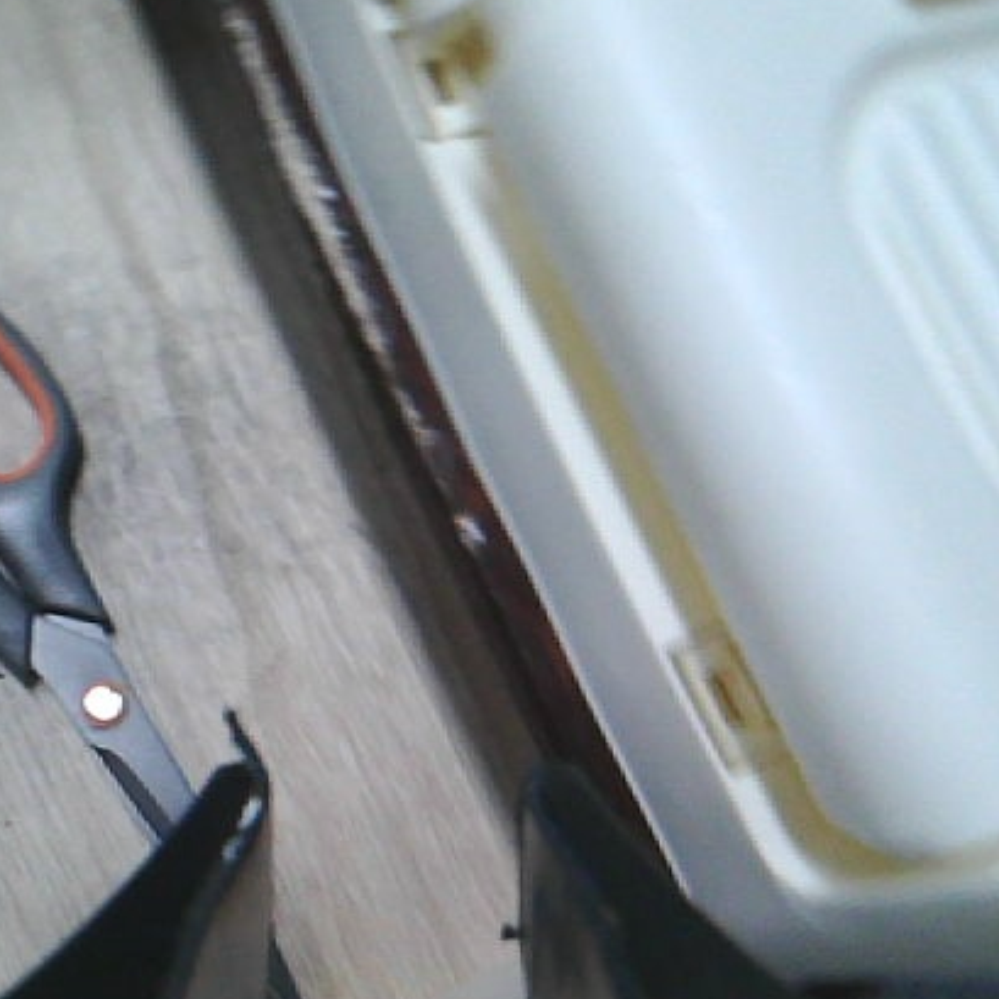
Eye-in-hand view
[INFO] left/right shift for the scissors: 8.4cm to the left.
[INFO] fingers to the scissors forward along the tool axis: 14.0cm.
